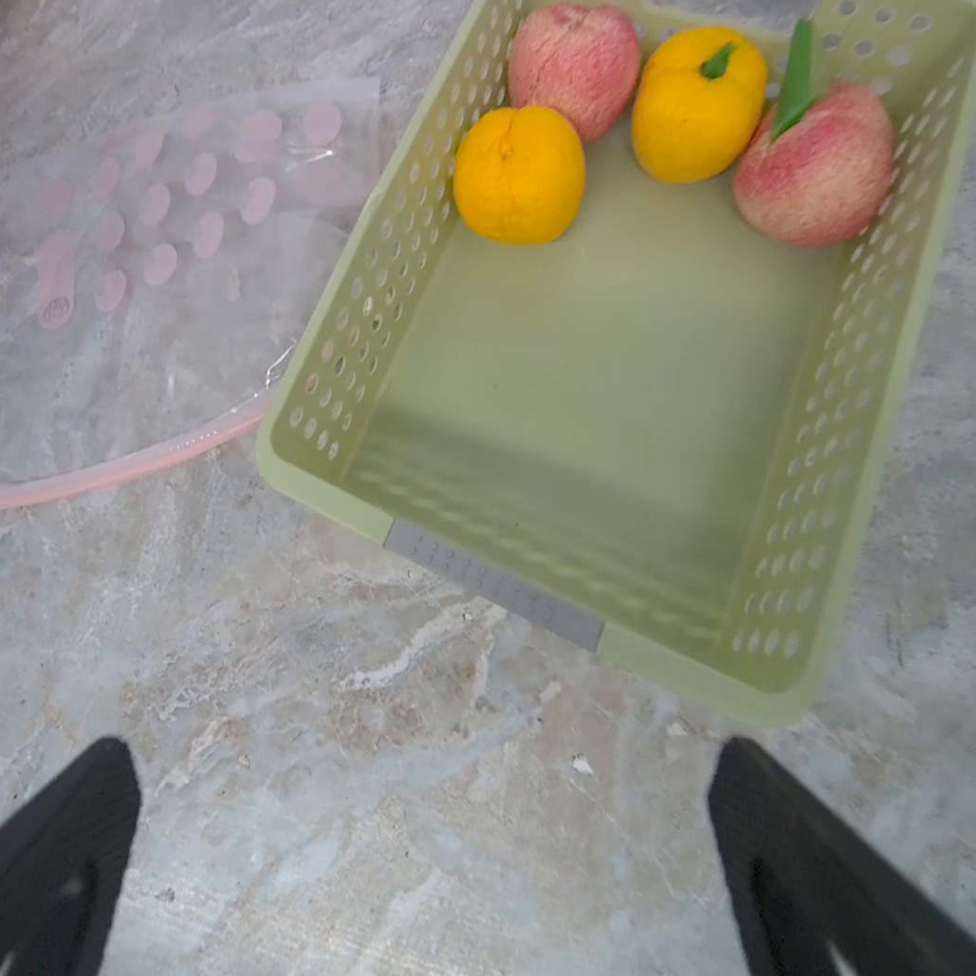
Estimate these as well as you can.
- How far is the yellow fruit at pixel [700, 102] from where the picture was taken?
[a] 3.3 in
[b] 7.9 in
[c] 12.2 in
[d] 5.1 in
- c
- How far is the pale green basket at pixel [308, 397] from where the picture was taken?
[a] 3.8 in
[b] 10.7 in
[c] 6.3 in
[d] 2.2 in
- b
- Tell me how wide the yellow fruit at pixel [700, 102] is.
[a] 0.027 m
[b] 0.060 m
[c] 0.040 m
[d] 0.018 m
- b
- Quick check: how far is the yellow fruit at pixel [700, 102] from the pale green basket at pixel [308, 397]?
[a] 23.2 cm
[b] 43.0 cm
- a
